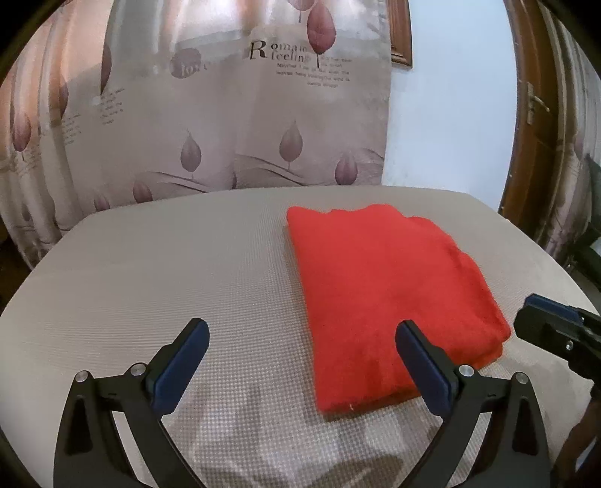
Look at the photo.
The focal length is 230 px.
> How much depth separates the red garment near (391, 293) from the beige cushion near (169, 270)? Answer in a sentence.
Depth-wise, the beige cushion near (169, 270) exceeds the red garment near (391, 293) by 8.0 cm.
> How much depth separates pixel (370, 339) from pixel (188, 303)? Tell me briefly.
Depth-wise, pixel (188, 303) exceeds pixel (370, 339) by 7.2 cm.
> How much depth separates pixel (443, 373) from the leaf-print curtain near (225, 113)? Tell me briefly.
Depth-wise, the leaf-print curtain near (225, 113) exceeds pixel (443, 373) by 33.7 cm.
> Along the viewing direction, how far away is pixel (452, 215)? Answer in a sentence.
Relative to the camera, pixel (452, 215) sits at a depth of 43.7 cm.
> How far off is the red garment near (391, 293) from the white wall near (451, 113)? Answer in a sentence.
The real-world distance between the white wall near (451, 113) and the red garment near (391, 293) is approximately 59.5 cm.
